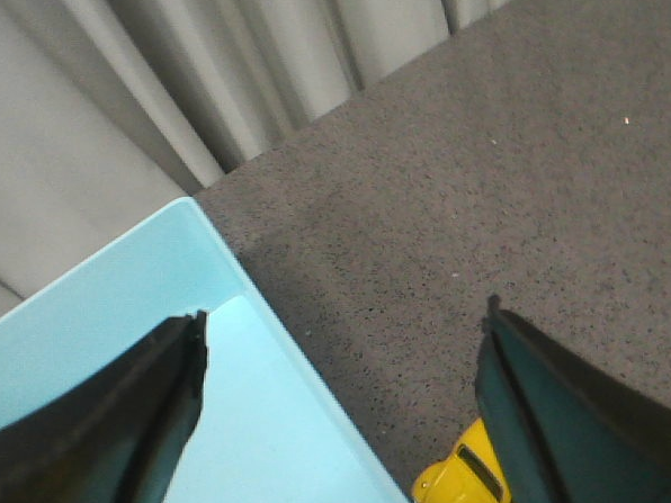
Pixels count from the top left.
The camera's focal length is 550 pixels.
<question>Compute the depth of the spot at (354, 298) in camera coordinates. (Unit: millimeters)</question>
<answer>406 mm</answer>
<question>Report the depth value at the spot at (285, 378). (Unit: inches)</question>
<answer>14.8 in</answer>
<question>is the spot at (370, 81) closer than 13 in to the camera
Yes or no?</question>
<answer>no</answer>
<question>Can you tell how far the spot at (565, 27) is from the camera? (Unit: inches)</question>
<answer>21.4 in</answer>
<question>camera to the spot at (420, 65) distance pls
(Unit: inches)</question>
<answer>23.4 in</answer>
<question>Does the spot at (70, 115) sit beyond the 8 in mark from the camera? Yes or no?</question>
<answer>yes</answer>
